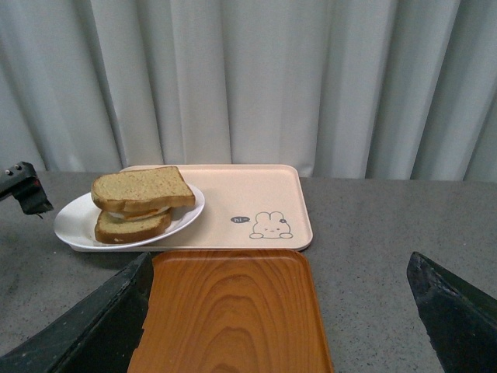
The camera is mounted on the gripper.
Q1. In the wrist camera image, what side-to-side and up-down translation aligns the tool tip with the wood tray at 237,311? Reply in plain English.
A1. To point right at the wood tray at 237,311, I need to shift 2.3 centimetres to the left and 24.0 centimetres down.

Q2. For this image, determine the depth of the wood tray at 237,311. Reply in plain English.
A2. The z-distance from the camera to the wood tray at 237,311 is 36.8 centimetres.

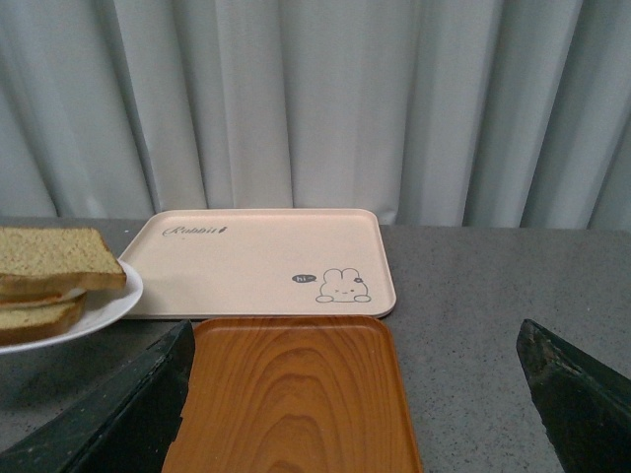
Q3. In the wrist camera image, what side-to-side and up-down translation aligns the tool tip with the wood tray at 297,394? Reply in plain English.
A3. To point right at the wood tray at 297,394, I need to shift 2.6 centimetres to the left and 23.9 centimetres down.

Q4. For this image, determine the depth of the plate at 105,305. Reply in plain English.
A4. The z-distance from the camera to the plate at 105,305 is 38.7 centimetres.

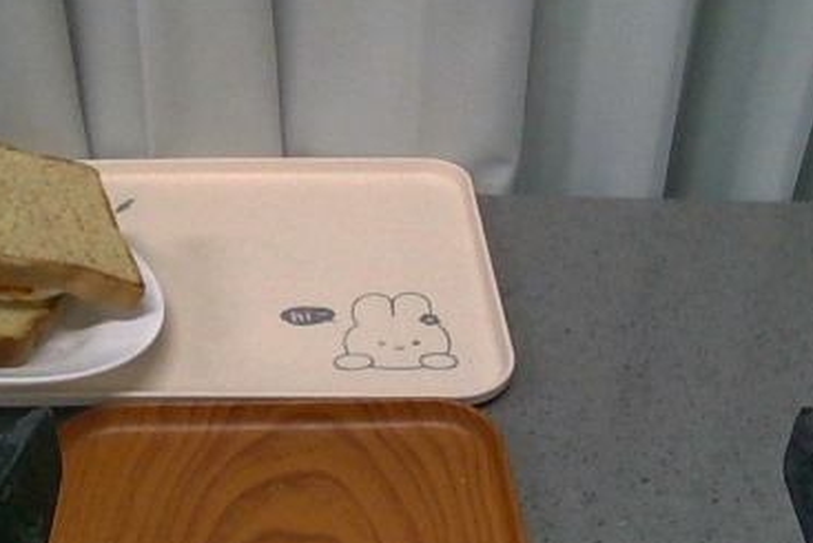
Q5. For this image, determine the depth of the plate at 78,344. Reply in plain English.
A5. The z-distance from the camera to the plate at 78,344 is 46.5 centimetres.

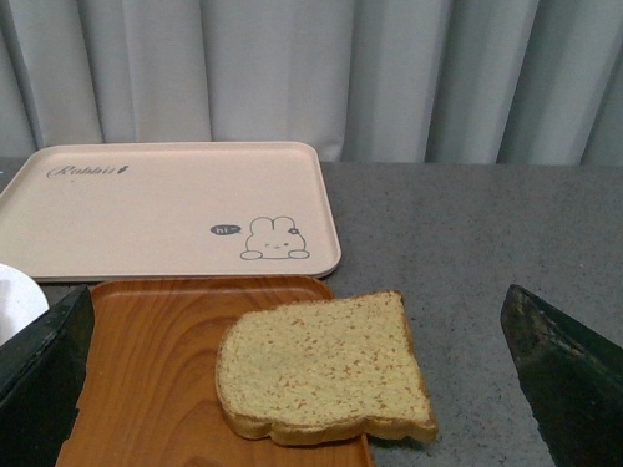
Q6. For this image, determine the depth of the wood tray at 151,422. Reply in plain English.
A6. The z-distance from the camera to the wood tray at 151,422 is 33.8 centimetres.

